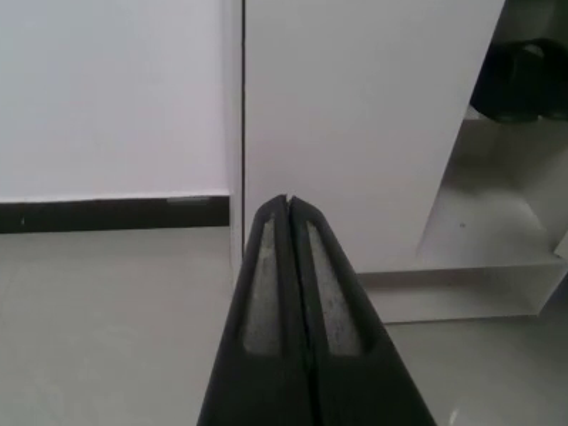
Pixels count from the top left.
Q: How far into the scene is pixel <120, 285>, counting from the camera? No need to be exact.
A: Pixel <120, 285> sits about 847 mm away.
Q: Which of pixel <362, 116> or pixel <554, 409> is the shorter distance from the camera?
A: That would be pixel <362, 116>.
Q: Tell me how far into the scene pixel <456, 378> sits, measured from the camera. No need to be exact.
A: Approximately 766 mm.
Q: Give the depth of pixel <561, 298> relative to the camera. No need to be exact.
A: It's about 902 mm away.
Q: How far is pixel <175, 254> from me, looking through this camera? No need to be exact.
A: Close to 911 mm.
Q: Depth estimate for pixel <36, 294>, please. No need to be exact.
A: About 822 mm.
